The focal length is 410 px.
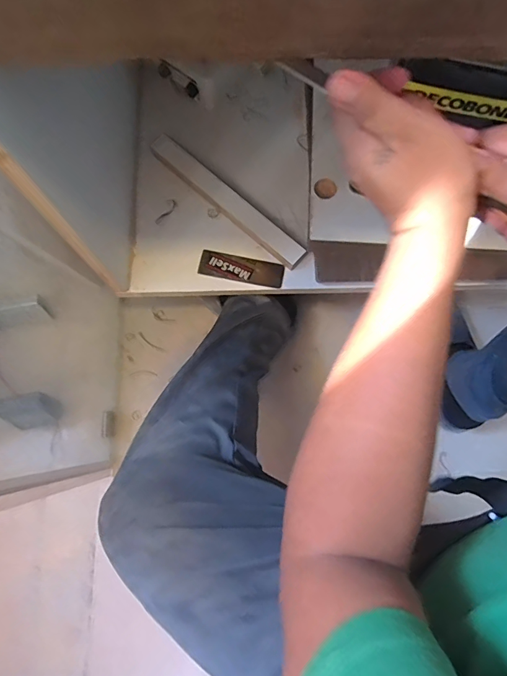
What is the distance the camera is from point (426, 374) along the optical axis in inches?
10.01

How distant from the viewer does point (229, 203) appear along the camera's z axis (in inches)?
25.44

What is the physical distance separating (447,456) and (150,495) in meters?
0.55

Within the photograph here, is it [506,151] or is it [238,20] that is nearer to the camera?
[238,20]

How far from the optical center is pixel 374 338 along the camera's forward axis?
0.859 ft

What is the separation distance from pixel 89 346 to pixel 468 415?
0.67 meters

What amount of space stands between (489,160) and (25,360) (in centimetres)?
78.3

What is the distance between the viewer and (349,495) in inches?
9.74

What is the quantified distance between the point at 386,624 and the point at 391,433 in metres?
0.10

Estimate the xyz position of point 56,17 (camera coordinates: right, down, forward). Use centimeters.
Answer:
(-10.7, -17.4, 22.1)

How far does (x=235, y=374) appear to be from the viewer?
0.54 metres

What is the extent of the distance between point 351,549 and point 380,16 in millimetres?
304

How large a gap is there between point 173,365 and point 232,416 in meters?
0.29

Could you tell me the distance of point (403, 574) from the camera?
255 mm

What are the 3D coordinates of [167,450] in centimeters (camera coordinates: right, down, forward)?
(-9.2, 12.1, 43.7)

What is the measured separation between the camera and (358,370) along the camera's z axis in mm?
265

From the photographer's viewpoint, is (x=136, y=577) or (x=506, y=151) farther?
(x=136, y=577)

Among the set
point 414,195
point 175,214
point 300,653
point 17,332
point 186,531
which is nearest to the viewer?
point 300,653

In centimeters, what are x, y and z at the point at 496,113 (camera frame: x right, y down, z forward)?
(25.9, -23.9, 43.5)

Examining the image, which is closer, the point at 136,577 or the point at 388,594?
the point at 388,594

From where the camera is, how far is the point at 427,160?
244mm

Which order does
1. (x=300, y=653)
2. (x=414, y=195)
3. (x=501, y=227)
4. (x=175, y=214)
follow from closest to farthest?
(x=300, y=653)
(x=414, y=195)
(x=501, y=227)
(x=175, y=214)

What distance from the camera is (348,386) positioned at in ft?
0.89
